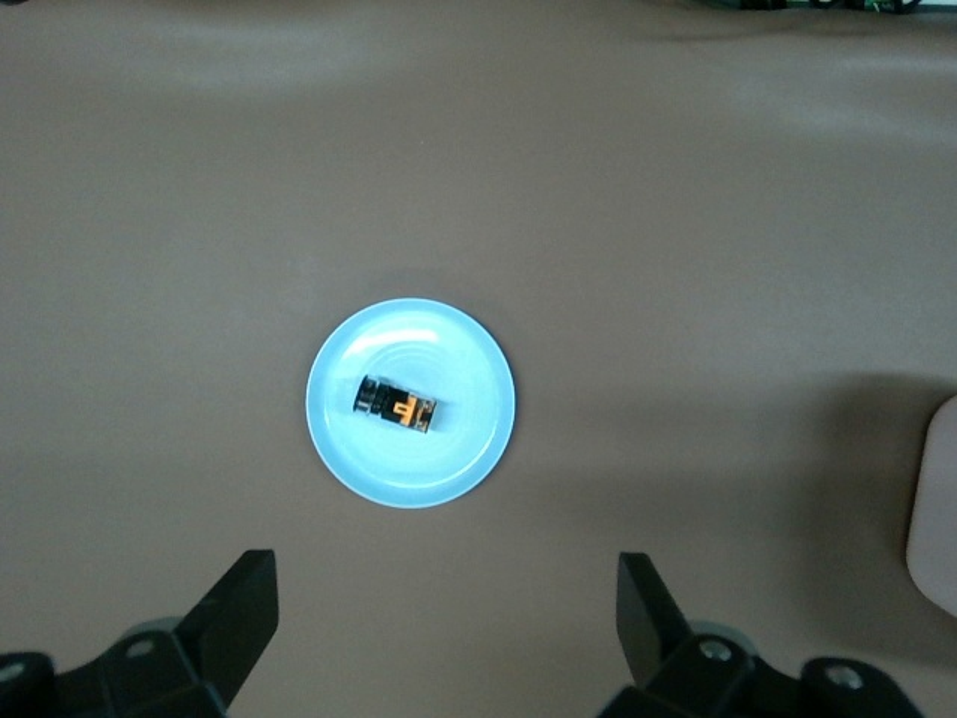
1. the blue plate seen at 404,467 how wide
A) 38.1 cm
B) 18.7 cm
B
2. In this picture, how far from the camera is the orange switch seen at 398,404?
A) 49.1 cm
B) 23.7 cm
A
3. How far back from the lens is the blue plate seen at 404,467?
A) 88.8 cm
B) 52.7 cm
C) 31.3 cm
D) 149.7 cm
B
